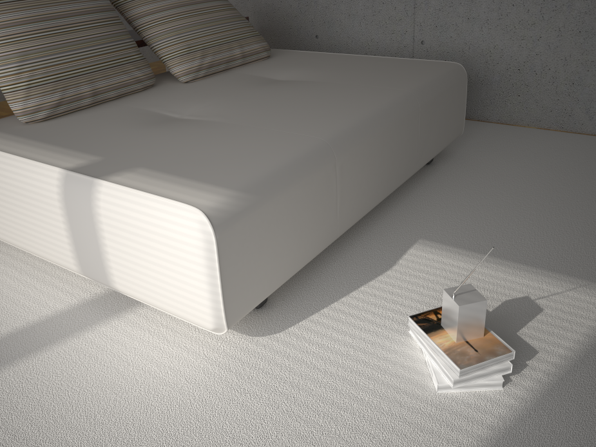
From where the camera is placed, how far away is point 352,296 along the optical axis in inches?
82.3

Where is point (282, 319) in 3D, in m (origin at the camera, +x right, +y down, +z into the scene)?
(-0.05, 0.33, 1.99)

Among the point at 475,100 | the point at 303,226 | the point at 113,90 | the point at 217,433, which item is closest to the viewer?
the point at 217,433

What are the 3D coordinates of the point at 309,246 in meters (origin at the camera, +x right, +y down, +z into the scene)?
(0.04, 0.08, 2.07)

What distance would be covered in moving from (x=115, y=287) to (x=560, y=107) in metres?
2.90

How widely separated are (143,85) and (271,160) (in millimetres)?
1272

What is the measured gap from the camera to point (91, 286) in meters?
2.23

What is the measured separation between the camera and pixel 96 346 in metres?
1.91

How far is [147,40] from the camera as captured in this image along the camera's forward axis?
301 cm

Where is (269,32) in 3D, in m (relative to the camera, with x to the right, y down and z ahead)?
(-0.23, -1.54, 4.50)

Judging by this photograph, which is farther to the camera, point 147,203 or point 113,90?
point 113,90

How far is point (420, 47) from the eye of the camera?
152 inches

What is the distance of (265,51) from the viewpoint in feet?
11.2

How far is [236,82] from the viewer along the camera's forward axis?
296 cm

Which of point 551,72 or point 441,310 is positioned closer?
point 441,310

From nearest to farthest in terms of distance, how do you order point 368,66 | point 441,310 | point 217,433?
point 217,433, point 441,310, point 368,66

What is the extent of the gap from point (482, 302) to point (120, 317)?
4.01 ft

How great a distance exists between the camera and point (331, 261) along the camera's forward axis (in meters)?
2.31

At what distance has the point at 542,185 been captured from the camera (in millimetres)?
2862

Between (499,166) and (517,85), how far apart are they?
818 millimetres

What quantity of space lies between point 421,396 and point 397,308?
1.36 feet

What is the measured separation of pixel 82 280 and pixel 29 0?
1296 mm

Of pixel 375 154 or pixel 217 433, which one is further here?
pixel 375 154
